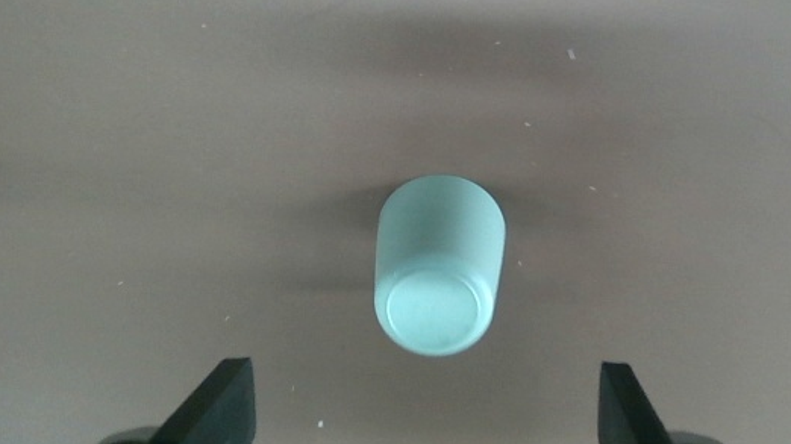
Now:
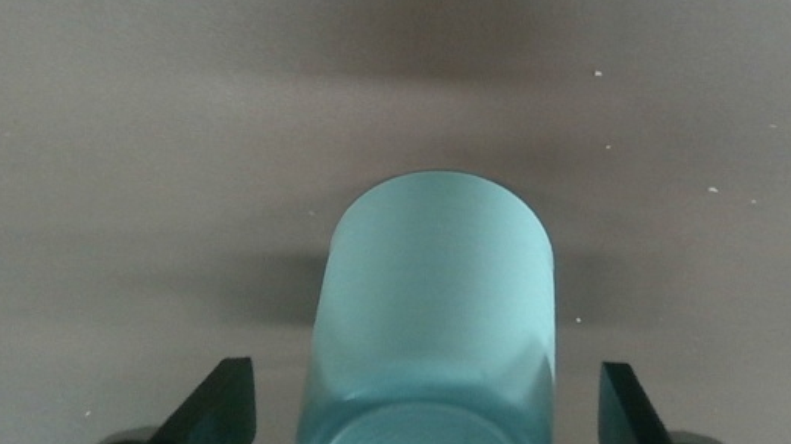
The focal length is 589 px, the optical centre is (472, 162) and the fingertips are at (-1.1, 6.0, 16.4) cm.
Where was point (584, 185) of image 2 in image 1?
[530, 185]
